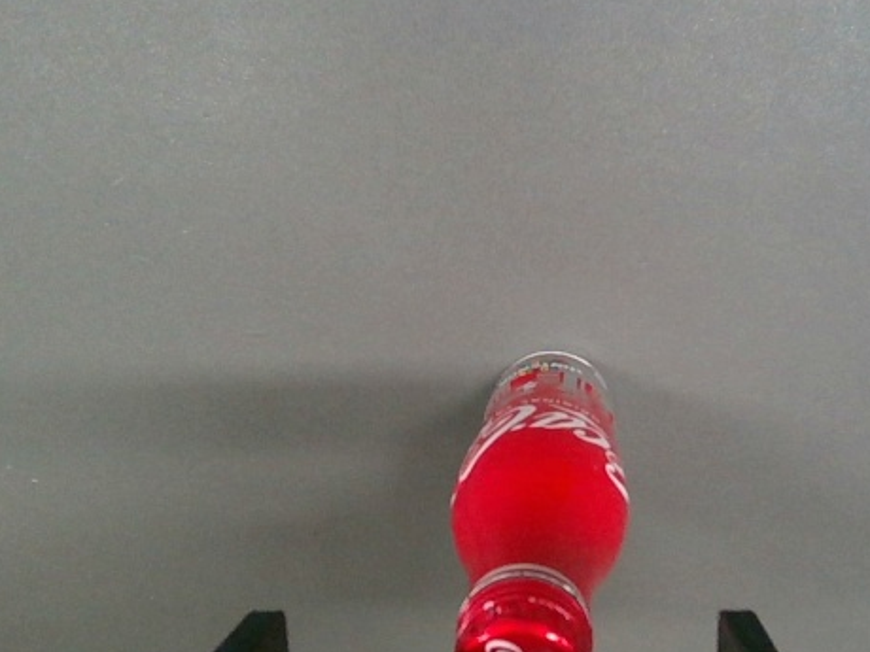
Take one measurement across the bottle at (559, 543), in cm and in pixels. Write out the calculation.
True span ≈ 4.0 cm
Edges: (456, 543), (621, 543)
Span in the image = 621 - 456 = 165 px
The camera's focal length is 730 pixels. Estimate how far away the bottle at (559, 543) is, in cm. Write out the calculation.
Depth = focal length * true span / span in the image = 730 * 4.0 / 165 = 17.7 cm
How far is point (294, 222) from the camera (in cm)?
30.2
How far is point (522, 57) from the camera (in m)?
0.285
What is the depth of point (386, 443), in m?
0.323
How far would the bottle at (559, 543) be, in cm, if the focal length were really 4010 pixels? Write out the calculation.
Depth = focal length * true span / span in the image = 4010 * 4.0 / 165 = 97.2 cm
